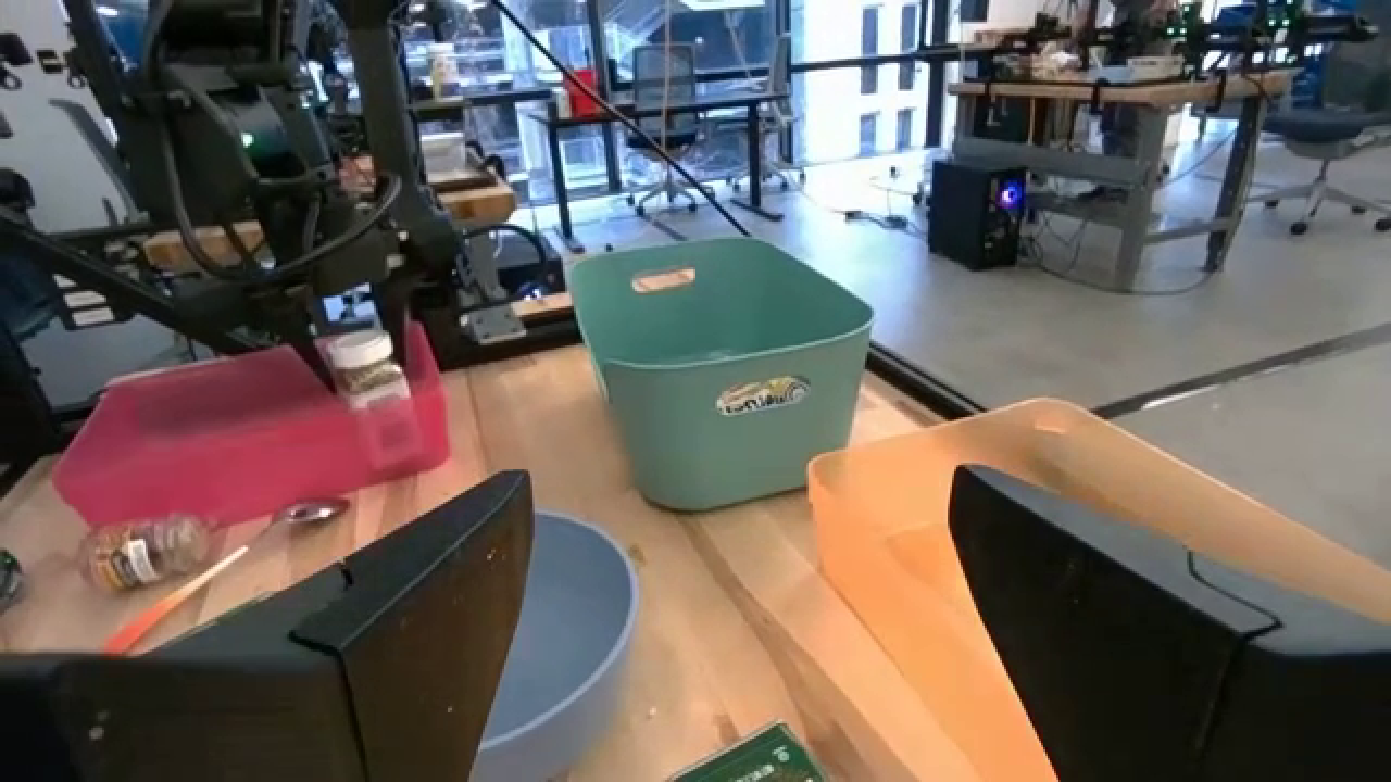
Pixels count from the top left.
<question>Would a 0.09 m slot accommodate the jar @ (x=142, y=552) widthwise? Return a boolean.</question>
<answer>True</answer>
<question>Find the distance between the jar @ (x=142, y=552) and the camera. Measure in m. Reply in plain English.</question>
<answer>Depth: 0.449 m.</answer>
